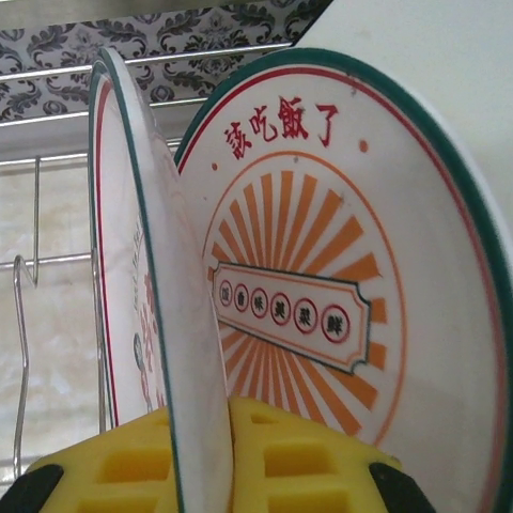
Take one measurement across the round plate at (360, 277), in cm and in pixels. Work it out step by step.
Real size ≈ 11.1 cm
Edges: (305, 49), (401, 459)
Size in the image = √((401 − 305)² + (459 − 49)²) = 421 px
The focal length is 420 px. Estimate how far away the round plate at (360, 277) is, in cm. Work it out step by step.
Depth = focal length × real size ÷ size in the image = 420 × 11.1 ÷ 421 = 11.1 cm
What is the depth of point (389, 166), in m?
0.099
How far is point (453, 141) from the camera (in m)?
0.081
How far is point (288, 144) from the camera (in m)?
0.137
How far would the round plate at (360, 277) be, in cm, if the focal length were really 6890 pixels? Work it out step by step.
Depth = focal length × real size ÷ size in the image = 6890 × 11.1 ÷ 421 = 181.7 cm
